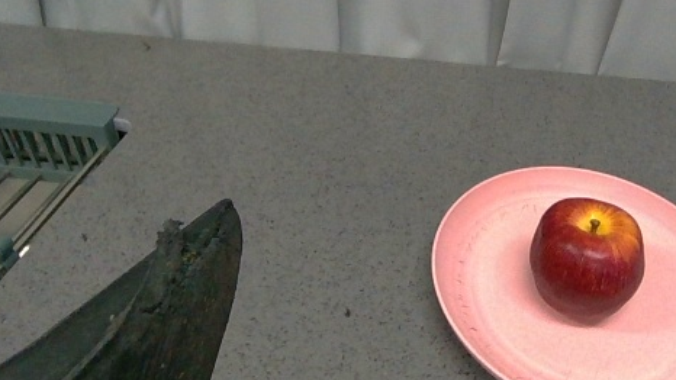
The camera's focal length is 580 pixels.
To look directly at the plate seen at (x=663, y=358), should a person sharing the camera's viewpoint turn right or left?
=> right
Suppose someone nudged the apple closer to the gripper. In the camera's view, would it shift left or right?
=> left
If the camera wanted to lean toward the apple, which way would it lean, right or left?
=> right
